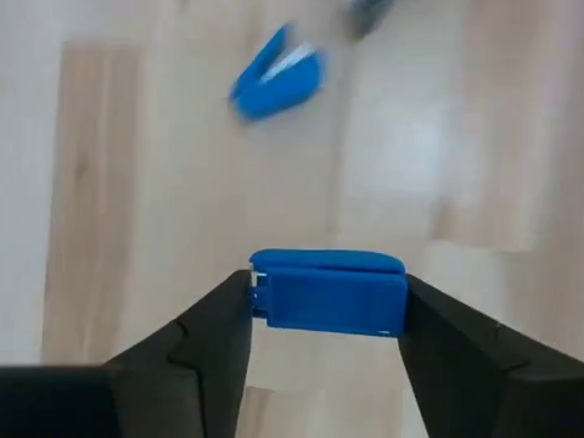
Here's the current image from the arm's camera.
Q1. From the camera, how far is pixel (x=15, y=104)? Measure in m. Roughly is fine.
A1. Looks like 0.18 m.

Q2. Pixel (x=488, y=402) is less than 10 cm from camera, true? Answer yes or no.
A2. Yes.

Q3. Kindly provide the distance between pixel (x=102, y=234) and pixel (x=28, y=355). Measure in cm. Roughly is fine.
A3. Straight line: 7 cm.

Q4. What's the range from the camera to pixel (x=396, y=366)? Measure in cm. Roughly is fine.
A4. Approximately 18 cm.

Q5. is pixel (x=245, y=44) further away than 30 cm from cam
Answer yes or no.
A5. No.

